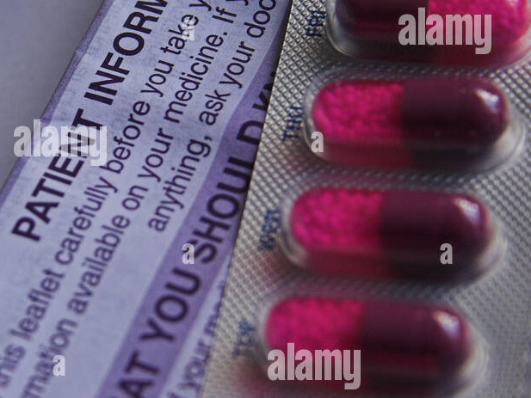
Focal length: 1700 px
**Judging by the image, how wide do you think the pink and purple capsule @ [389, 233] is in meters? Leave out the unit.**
0.008

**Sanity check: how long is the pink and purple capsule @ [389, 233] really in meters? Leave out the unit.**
0.018

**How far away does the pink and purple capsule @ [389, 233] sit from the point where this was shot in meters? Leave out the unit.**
0.146

